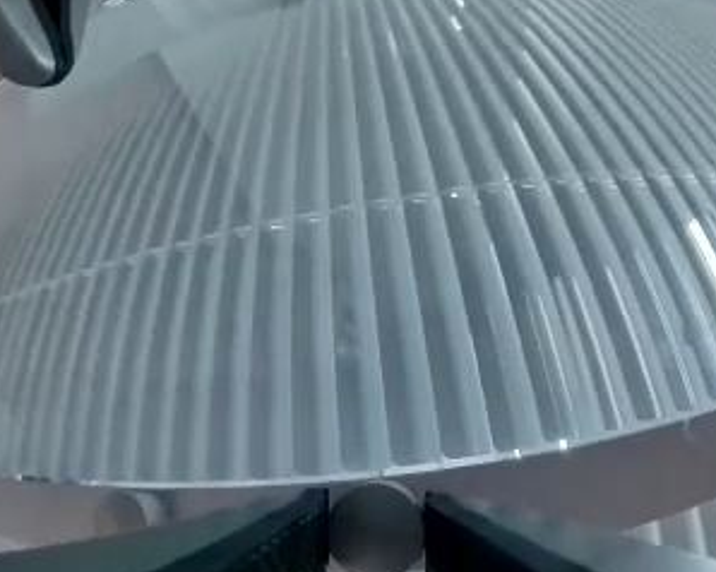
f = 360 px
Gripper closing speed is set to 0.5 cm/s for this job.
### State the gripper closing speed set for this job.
0.5 cm/s

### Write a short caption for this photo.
Gripper facing a ribbed, translucent panel

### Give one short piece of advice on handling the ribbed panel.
Move slowly near it and avoid scraping or pressing hard on its shiny surface.

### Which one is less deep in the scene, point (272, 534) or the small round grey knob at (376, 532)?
point (272, 534)

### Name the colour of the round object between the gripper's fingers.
Grey

